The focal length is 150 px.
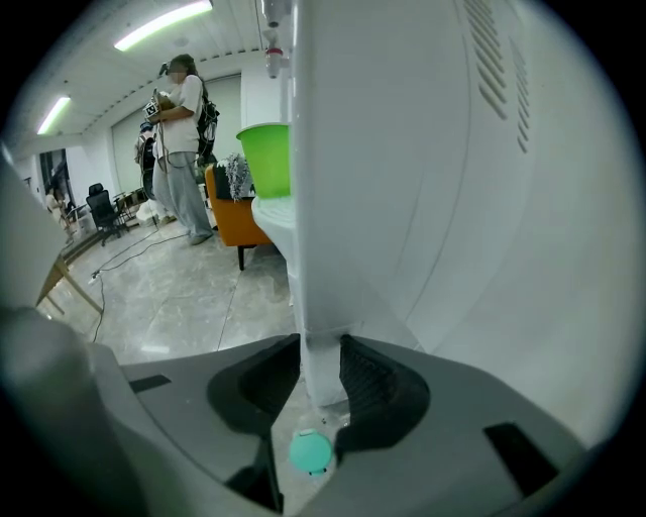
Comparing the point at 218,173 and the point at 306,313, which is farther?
the point at 218,173

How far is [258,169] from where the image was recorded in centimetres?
14.4

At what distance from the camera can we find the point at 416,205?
0.068 m

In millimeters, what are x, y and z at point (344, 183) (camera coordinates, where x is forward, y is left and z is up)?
(55, -9, 31)

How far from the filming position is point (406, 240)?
76 millimetres

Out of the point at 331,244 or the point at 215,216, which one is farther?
the point at 215,216

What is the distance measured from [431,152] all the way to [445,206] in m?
0.036

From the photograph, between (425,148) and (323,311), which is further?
(323,311)

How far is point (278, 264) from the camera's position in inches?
33.87

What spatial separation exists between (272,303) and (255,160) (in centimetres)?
57.3

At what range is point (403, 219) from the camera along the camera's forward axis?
0.069 metres

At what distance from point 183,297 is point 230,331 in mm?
382

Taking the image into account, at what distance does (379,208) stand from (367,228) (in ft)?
0.034

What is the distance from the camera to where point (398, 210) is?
66 mm

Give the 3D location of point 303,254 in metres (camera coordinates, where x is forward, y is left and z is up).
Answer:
(0.069, 0.008, 0.003)

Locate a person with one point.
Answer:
[180,141]

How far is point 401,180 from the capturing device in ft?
0.192

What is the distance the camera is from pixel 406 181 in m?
0.060
